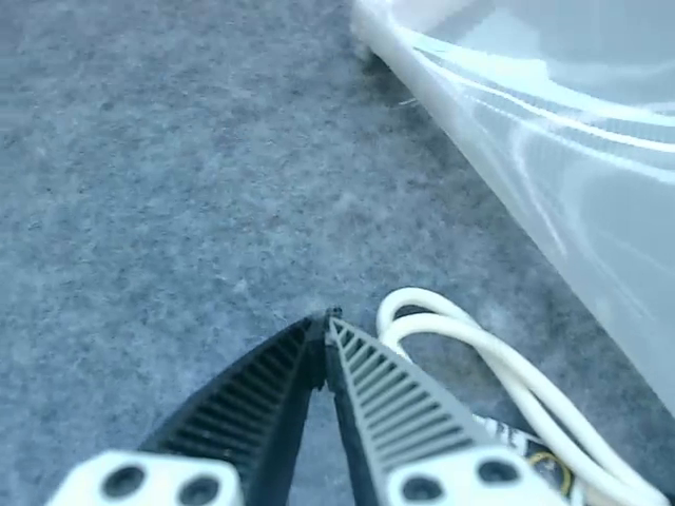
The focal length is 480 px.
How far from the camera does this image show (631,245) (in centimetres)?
16.5

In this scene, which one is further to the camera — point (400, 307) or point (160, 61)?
point (160, 61)

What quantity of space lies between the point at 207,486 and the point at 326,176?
0.444 ft

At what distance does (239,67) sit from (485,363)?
0.531 feet

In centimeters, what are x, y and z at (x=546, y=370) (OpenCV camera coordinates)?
(6.8, 3.8, 15.4)

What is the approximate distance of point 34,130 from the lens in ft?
0.73

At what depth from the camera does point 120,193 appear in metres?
0.20

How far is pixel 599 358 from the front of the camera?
0.503 ft

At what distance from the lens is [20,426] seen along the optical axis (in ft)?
0.57

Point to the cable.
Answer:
[505, 369]

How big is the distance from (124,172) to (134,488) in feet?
0.53

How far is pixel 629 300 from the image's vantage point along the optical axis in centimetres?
15.9

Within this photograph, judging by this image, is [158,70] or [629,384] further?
[158,70]

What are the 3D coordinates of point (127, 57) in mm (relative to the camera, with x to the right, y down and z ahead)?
(-100, -93, 229)

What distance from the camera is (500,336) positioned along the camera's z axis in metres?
0.16

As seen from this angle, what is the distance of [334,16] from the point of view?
0.22m

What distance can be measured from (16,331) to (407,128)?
175 mm
